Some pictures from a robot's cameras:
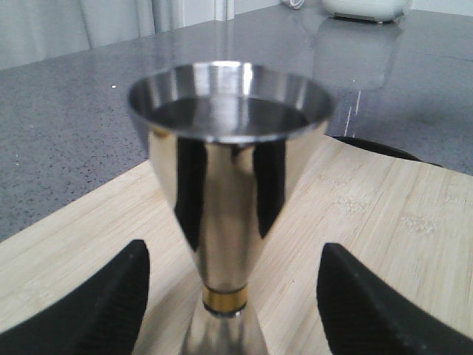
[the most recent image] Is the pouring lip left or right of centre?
Right.

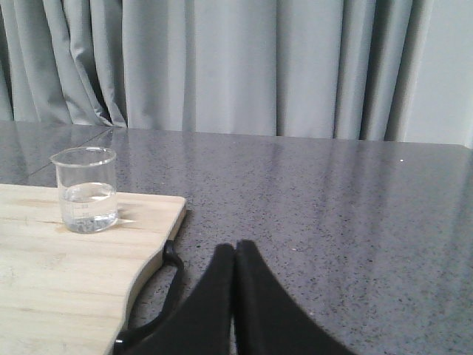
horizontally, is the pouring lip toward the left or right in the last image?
Left.

